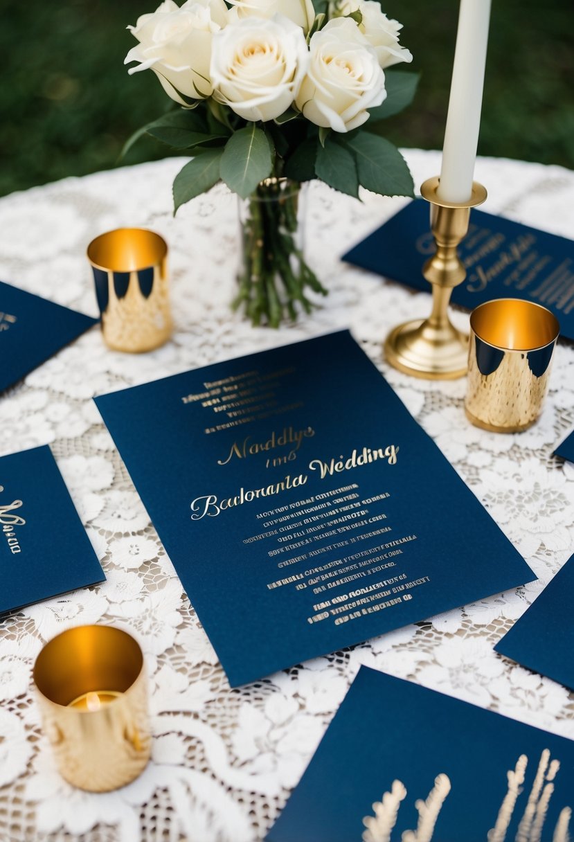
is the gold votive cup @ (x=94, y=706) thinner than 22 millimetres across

no

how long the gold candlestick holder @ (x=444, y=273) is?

approximately 112 millimetres

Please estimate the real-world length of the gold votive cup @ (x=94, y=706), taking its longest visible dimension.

approximately 69 millimetres

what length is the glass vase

approximately 85 millimetres

